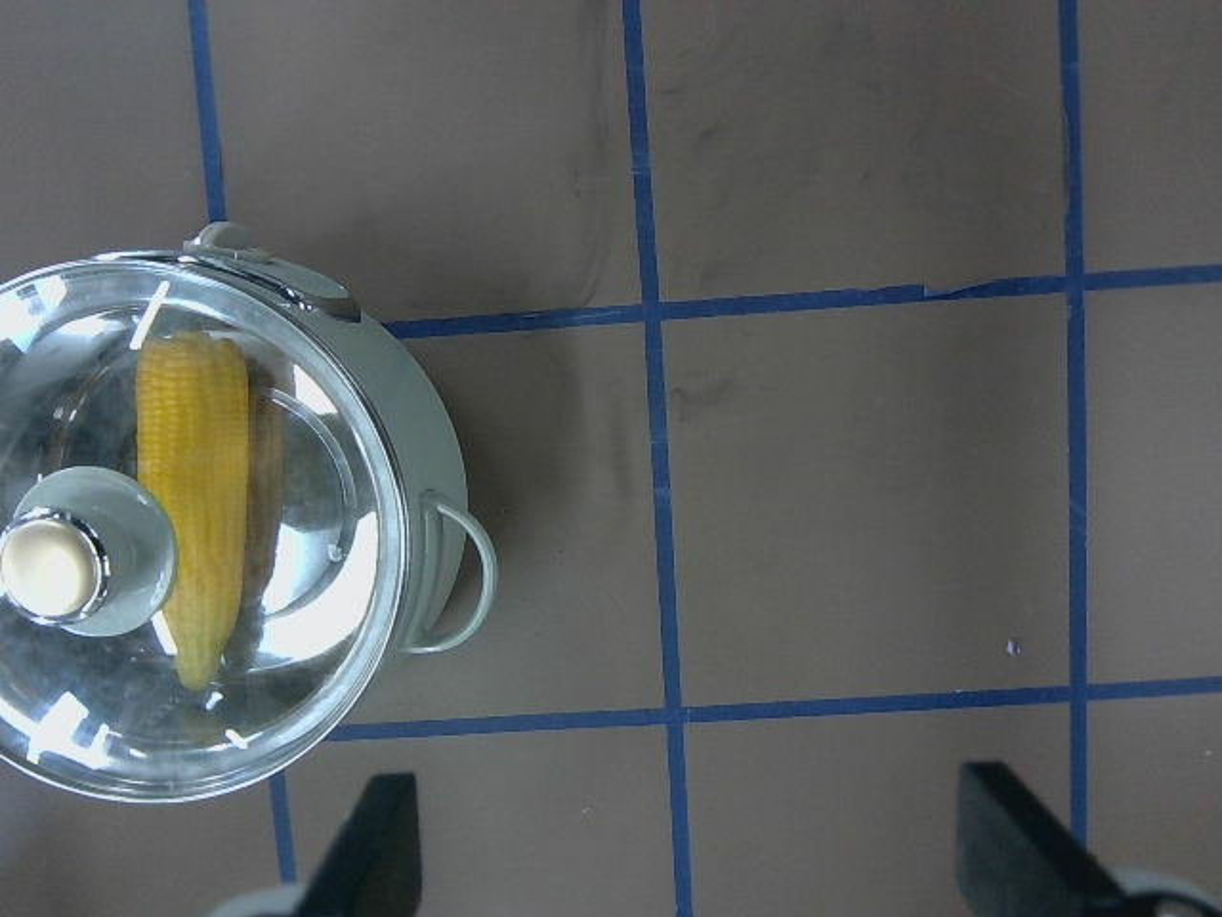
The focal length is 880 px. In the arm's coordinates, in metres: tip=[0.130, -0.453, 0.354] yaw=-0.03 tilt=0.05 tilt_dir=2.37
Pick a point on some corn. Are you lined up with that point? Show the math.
Corn: pixel (193, 411)
Going straight down, the gripper lands at: (662, 523)
Error right in the picture ≈ -0.216 m
Error up in the picture ≈ 0.071 m
Picture right, in the arm's axes = (cos(yaw), sin(yaw)) = (cos(-0.03), sin(-0.03)) = (1.000, -0.030)
Picture up, in the arm's axes = (-sin(yaw), cos(yaw)) = (0.030, 1.000)
Move = error right × picture right + error up × picture up = -0.216 × (1.000, -0.030) + 0.071 × (0.030, 1.000) = (-0.214, 0.077) m
Goal = tip + move = (0.130, -0.453) + (-0.214, 0.077) = (-0.084, -0.376) m
Length of the move = √((-0.214)² + 0.077²) = 0.227 m
Lined up (within 0.02 m)? 0.227 ≥ 0.02, so no
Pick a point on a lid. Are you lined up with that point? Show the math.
Lid: pixel (201, 505)
Going straight down, the gripper lands at: (662, 523)
Error right in the picture ≈ -0.213 m
Error up in the picture ≈ 0.028 m
Picture right, in the arm's axes = (cos(yaw), sin(yaw)) = (cos(-0.03), sin(-0.03)) = (1.000, -0.030)
Picture up, in the arm's axes = (-sin(yaw), cos(yaw)) = (0.030, 1.000)
Move = error right × picture right + error up × picture up = -0.213 × (1.000, -0.030) + 0.028 × (0.030, 1.000) = (-0.212, 0.034) m
Goal = tip + move = (0.130, -0.453) + (-0.212, 0.034) = (-0.082, -0.419) m
Length of the move = √((-0.212)² + 0.034²) = 0.215 m
Lined up (within 0.02 m)? 0.215 ≥ 0.02, so no
